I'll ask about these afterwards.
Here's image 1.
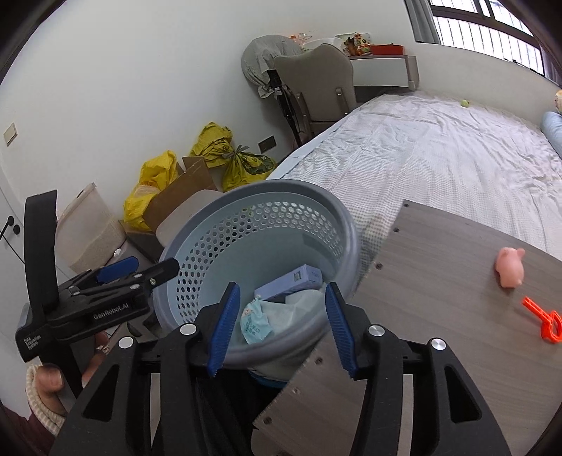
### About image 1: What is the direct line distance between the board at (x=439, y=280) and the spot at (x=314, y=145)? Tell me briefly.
They're about 634 millimeters apart.

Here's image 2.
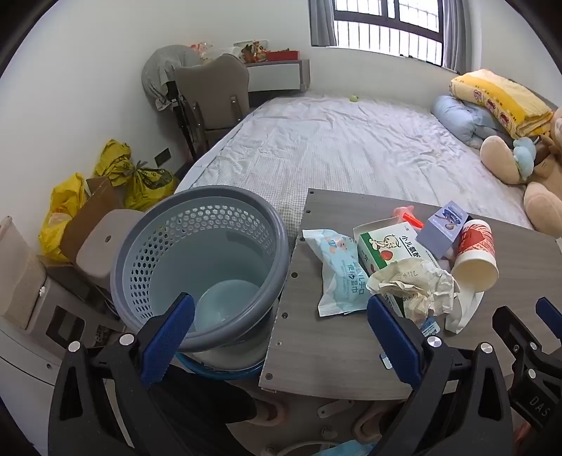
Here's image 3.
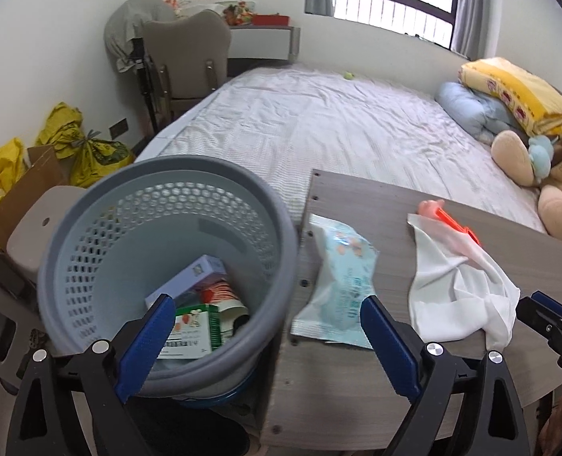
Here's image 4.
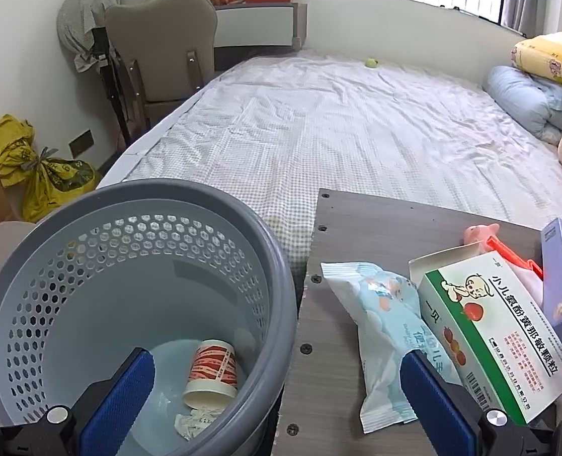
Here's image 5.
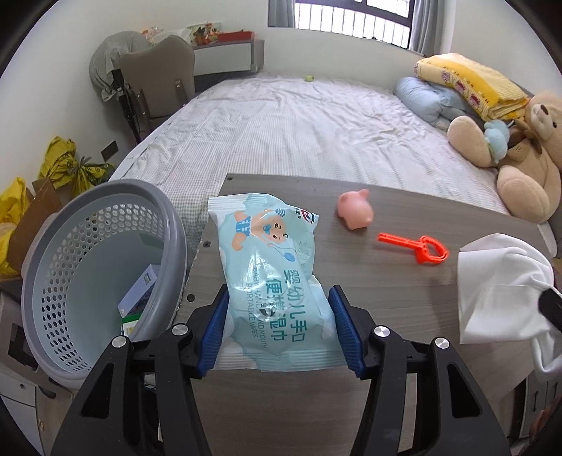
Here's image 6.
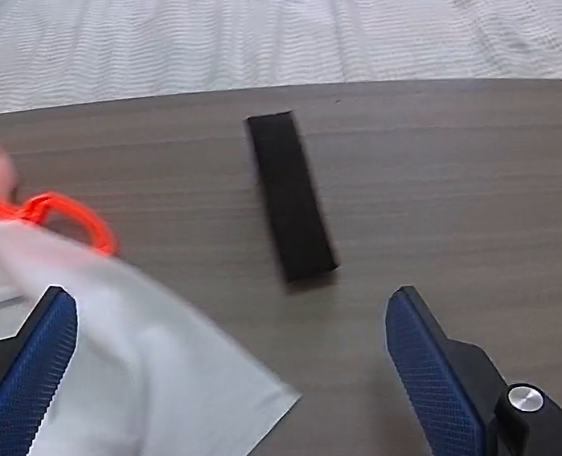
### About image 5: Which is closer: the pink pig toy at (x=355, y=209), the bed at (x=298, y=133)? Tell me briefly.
The pink pig toy is nearer the lens.

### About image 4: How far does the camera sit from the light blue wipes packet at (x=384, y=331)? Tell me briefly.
Maybe 155 millimeters.

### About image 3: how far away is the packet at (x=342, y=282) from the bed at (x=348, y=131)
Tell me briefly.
Straight line: 583 millimeters.

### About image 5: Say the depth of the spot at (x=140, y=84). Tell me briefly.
786 millimeters from the camera.

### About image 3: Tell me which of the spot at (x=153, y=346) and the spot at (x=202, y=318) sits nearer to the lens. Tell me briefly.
the spot at (x=153, y=346)

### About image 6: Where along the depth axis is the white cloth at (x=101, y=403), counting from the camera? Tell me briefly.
Looks like 159 millimeters.

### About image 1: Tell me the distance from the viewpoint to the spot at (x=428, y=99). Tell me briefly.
Close to 810 millimeters.

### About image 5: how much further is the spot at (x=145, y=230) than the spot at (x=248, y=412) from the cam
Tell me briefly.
171 millimeters, approximately.

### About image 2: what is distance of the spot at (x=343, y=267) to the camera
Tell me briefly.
I'd say 222 millimeters.

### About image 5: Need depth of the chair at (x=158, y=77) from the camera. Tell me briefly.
Estimated at 769 millimeters.

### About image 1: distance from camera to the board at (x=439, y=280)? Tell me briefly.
Depth: 171 millimeters.

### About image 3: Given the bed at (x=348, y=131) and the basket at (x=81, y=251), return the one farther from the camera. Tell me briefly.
The more distant is the bed.

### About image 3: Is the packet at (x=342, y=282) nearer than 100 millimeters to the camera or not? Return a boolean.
false

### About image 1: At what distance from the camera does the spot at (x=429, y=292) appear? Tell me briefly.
About 169 millimeters.

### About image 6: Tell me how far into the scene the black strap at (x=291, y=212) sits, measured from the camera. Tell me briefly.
About 172 millimeters from the camera.

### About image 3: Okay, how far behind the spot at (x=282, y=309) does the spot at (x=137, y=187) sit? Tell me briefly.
106 millimeters, approximately.

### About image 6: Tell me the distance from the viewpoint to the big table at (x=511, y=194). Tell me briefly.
Approximately 197 millimeters.

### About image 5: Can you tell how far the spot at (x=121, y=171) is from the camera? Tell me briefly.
It's about 472 millimeters away.

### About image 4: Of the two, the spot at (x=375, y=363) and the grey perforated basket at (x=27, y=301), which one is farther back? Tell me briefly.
The grey perforated basket at (x=27, y=301), I'd say.

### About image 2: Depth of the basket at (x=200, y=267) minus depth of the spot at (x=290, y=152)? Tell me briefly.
Looks like -221 millimeters.

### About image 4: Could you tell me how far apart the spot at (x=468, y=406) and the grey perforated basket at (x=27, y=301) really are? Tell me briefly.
Around 334 millimeters, point to point.

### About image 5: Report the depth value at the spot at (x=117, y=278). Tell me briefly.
Somewhere near 312 millimeters.

